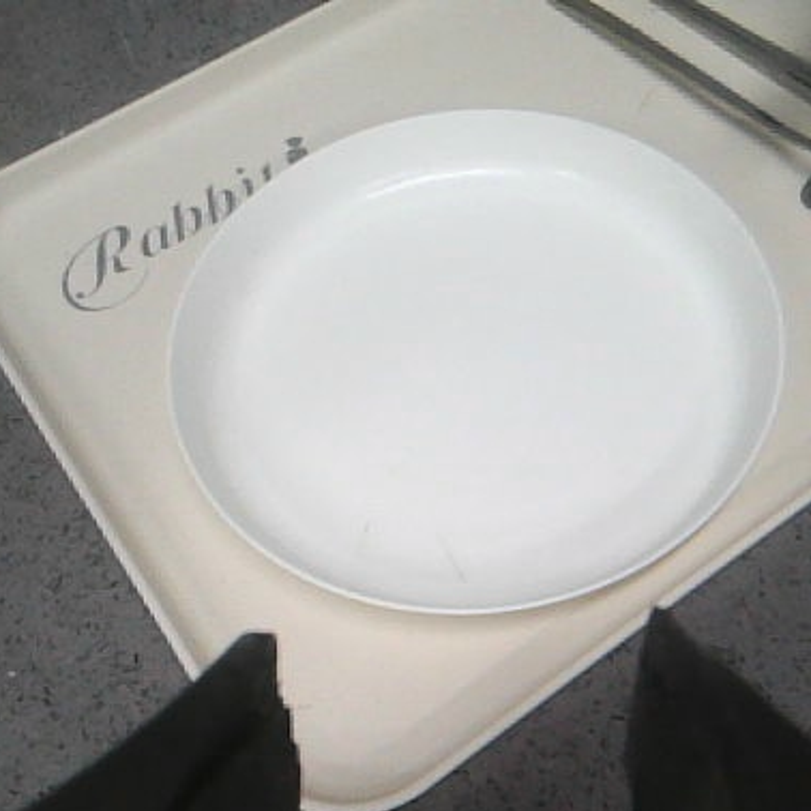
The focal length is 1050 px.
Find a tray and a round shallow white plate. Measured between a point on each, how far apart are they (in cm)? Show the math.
Tray: at (71, 247), depth ≈ 36.8 cm
Round shallow white plate: at (477, 359), depth ≈ 33.1 cm
Gap across the image ≈ 14.7 cm
Depth gap = 36.8 − 33.1 = 3.7 cm
Straight-line distance = √(gap across the image² + depth gap²) = √(14.7² + 3.7²) = 15.2 cm
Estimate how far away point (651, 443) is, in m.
0.31
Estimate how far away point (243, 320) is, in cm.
34.1
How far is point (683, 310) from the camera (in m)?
0.33
